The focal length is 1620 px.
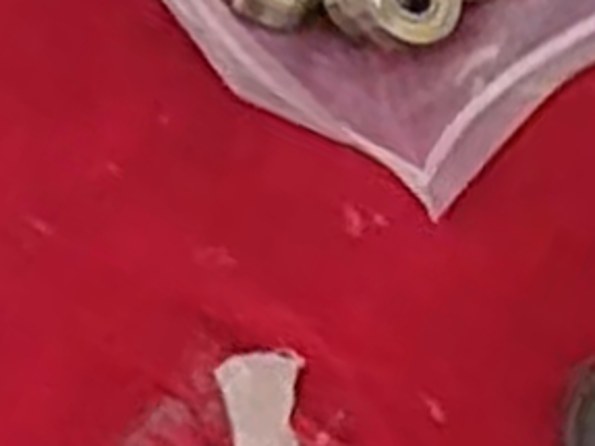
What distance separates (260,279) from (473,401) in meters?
0.050

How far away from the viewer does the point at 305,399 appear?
0.333 meters

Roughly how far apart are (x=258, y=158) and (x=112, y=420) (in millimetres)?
64

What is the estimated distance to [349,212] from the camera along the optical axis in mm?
344

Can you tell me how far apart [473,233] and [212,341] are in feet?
0.193

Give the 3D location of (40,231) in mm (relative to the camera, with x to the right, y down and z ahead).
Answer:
(-54, 2, 337)

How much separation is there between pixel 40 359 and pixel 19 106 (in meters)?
0.055

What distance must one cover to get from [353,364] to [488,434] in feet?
0.099

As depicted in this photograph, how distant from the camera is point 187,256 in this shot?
1.111ft

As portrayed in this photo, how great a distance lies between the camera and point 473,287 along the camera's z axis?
341 mm

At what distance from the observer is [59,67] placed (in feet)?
1.140

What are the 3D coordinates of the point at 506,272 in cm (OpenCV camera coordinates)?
(4.3, 1.0, 34.1)

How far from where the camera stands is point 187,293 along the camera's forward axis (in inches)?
13.25

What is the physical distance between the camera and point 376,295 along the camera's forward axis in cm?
33.9

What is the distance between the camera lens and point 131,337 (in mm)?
333

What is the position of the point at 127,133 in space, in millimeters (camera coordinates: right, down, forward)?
(-36, -19, 344)

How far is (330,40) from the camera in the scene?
0.354 metres
